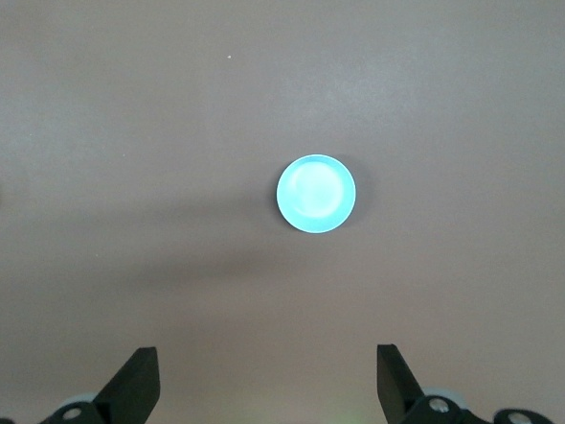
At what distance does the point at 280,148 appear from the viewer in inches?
23.43

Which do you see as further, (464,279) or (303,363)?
(303,363)

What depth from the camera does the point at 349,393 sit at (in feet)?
2.212

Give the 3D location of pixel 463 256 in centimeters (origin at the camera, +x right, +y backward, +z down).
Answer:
(30.7, -61.5, 7.5)

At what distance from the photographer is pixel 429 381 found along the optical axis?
662mm

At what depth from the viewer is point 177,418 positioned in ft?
2.290

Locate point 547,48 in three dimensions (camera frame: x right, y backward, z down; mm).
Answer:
(401, -548, -247)

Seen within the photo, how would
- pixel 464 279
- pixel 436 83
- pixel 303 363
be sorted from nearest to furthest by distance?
pixel 436 83 < pixel 464 279 < pixel 303 363

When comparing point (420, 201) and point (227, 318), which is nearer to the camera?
point (420, 201)

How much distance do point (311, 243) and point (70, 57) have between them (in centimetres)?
48.0

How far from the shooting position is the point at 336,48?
1.846 ft

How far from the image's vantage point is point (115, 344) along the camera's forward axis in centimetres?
67.4

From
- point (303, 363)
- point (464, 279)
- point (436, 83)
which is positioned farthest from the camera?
point (303, 363)

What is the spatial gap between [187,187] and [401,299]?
411mm

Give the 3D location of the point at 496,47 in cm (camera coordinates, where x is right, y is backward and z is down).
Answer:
(32.5, -55.1, -24.9)

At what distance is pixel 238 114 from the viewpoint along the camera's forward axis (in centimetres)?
58.8

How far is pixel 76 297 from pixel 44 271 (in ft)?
0.228

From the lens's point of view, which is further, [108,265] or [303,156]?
[108,265]

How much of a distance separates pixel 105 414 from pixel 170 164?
0.529 metres

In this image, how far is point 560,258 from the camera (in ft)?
1.996

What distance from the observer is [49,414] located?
705mm

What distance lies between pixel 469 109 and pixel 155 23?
0.502 m

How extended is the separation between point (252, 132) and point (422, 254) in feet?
1.140
